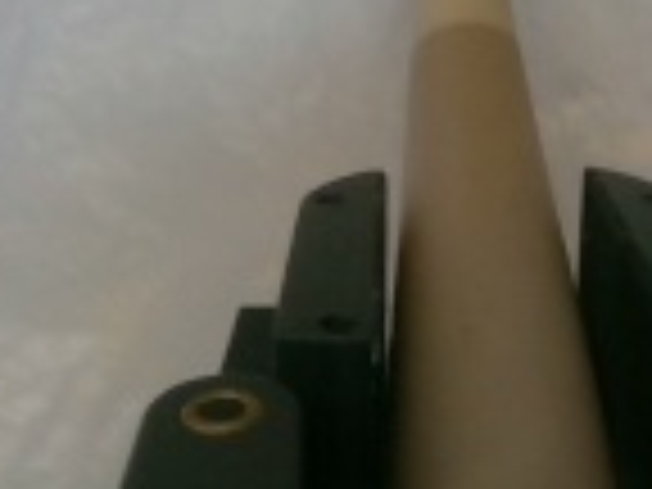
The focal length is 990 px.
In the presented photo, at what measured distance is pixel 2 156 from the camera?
16.3 cm

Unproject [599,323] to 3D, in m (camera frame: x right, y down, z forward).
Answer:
(0.026, 0.008, 0.094)

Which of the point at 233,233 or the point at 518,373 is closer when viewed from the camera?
the point at 518,373

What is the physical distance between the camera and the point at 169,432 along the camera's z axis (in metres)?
0.072

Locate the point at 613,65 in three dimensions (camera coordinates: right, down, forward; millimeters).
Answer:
(49, -30, 162)

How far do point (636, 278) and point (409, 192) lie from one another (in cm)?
3.7

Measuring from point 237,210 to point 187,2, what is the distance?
0.166 ft

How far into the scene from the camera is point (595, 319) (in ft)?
0.311

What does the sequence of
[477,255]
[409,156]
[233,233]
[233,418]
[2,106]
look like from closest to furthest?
[233,418] < [477,255] < [409,156] < [233,233] < [2,106]

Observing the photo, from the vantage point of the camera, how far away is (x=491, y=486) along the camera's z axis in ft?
0.250

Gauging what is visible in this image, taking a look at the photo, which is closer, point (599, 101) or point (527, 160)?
point (527, 160)

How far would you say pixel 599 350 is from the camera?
93mm

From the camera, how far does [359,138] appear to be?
157 mm

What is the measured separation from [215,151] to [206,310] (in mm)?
29

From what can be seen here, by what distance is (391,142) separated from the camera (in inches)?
6.19

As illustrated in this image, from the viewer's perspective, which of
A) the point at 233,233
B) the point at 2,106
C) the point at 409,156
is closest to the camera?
the point at 409,156

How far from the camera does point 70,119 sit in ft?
0.543

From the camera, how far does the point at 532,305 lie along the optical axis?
91mm

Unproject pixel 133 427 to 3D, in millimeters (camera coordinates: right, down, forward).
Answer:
(-25, 24, 133)

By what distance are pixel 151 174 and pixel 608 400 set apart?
0.294 ft

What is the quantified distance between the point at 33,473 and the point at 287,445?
7.2 cm

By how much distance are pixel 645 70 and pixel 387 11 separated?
0.047m

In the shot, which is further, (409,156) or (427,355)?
(409,156)
